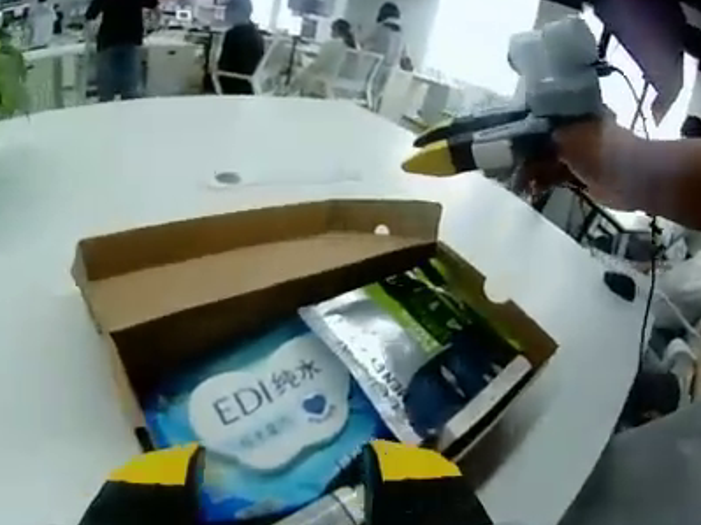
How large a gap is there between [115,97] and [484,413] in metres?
2.97

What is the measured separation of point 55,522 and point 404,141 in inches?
41.64

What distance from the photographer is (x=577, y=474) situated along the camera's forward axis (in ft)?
0.89

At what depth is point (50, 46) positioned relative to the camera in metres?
2.98

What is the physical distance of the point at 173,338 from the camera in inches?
7.94

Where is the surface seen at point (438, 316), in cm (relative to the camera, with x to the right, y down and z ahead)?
(7.1, 4.2, 28.9)

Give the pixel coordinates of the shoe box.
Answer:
(255,258)

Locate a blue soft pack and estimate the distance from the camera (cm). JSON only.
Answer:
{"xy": [259, 418], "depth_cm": 21.0}

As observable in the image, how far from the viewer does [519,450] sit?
28.4 centimetres

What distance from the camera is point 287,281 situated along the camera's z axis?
0.24m

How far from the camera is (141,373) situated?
0.20m

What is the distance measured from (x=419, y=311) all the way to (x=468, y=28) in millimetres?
5771

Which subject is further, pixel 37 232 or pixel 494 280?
pixel 494 280

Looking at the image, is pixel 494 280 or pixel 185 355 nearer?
pixel 185 355

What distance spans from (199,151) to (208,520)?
1.968 feet

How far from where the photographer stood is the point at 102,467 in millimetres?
175

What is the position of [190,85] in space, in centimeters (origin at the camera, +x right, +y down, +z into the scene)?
(-126.8, -151.5, 263.9)

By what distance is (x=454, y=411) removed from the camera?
0.22 m

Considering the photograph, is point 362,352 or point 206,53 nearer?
point 362,352
